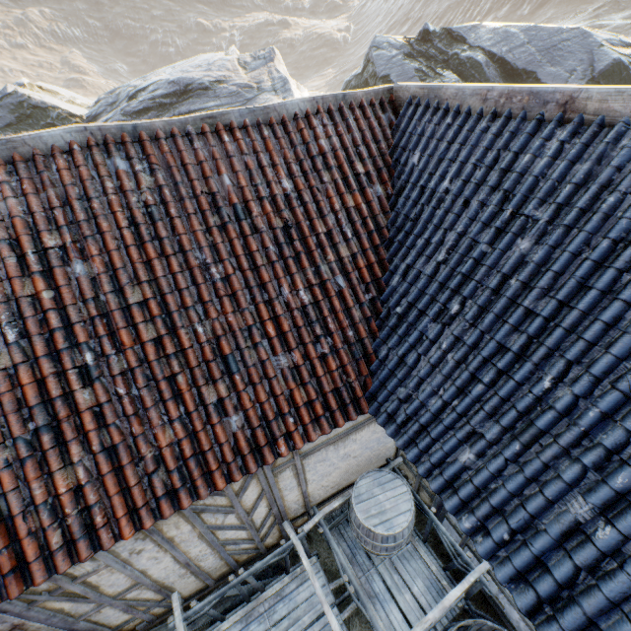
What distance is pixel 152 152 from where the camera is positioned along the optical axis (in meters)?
3.83

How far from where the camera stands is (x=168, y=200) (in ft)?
12.4

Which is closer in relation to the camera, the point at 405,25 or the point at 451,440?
the point at 451,440

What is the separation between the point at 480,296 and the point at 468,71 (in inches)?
713

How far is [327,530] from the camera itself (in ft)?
15.4

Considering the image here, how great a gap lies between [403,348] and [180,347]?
2.61 metres

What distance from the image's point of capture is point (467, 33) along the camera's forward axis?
1598cm

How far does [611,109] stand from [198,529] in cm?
624

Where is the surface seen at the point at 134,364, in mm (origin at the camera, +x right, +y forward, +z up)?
(-1930, 3365, -521)

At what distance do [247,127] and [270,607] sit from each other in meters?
6.96

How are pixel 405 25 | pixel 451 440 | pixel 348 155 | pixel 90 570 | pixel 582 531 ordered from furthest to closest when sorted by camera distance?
pixel 405 25
pixel 348 155
pixel 90 570
pixel 451 440
pixel 582 531

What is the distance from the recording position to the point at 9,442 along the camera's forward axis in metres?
3.02

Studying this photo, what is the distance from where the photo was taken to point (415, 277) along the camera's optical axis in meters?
4.01

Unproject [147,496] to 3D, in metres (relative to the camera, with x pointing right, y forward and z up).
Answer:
(-1.72, 3.24, -1.86)

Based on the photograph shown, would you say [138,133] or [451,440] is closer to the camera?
[451,440]

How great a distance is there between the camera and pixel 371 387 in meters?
4.01

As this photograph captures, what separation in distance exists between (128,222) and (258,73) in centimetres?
1912

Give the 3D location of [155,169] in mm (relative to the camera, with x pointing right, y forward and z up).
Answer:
(-1926, 3793, 1760)

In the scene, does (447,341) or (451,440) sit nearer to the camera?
(451,440)

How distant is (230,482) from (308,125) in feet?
15.7

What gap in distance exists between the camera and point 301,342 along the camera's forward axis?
3943 mm

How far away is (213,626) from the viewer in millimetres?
4641

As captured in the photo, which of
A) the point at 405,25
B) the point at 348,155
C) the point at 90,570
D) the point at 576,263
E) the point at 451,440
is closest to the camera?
the point at 576,263
